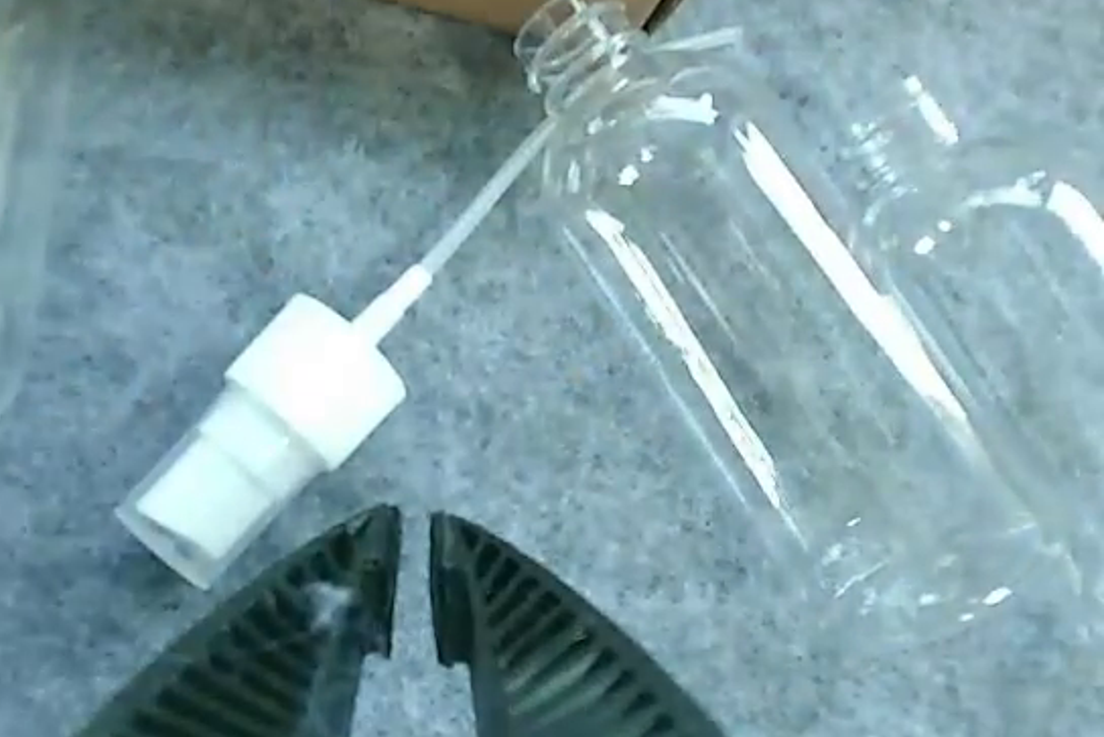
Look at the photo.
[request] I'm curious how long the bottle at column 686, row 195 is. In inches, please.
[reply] The longest measurement of the bottle at column 686, row 195 is around 5.1 in.
